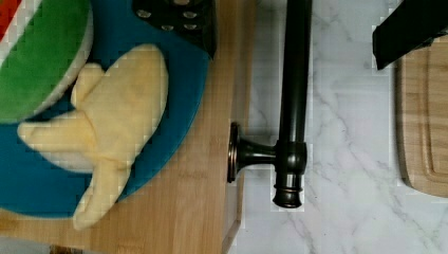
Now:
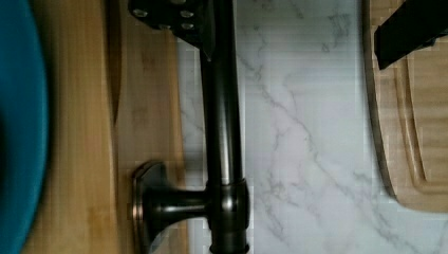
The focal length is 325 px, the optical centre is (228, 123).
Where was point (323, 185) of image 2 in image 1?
[353, 168]
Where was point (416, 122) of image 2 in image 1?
[431, 127]
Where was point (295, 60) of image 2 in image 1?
[342, 71]
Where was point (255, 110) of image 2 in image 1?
hidden
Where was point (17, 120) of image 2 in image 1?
[183, 72]
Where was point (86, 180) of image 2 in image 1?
[212, 118]
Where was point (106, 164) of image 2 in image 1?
[227, 109]
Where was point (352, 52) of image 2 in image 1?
[387, 71]
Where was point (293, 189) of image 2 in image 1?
[328, 169]
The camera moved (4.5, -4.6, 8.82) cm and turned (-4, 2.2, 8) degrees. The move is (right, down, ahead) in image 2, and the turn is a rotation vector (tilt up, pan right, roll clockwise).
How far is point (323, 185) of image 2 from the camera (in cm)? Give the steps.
Same point in image 1: (353, 168)
Lens distortion: small
With the camera's turn undone = (353, 168) rotated by (4, -2.2, -8) degrees = (342, 128)
Shift in y = 128 - 185 = -57 px
Pixels from centre = 128 - 123 = 5 px
Depth = (focal length × move down - pixels from centre × move ahead) / shift = (325 × (-4.6) - 5 × 8.82) / (-57) = (-1495 - 44.1) / (-57) = -1539.1 / (-57) = 27.0 cm
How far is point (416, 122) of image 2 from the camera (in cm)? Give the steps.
Same point in image 1: (431, 127)
Lens distortion: small
With the camera's turn undone = (431, 127) rotated by (4, -2.2, -8) degrees = (412, 78)
Shift in y = 78 - 122 = -44 px
Pixels from centre = 78 - 123 = -45 px
Depth = (focal length × move down - pixels from centre × move ahead) / shift = (325 × (-4.6) - (-45) × 8.82) / (-44) = (-1495 - (-396.9)) / (-44) = -1098.1 / (-44) = 25.0 cm
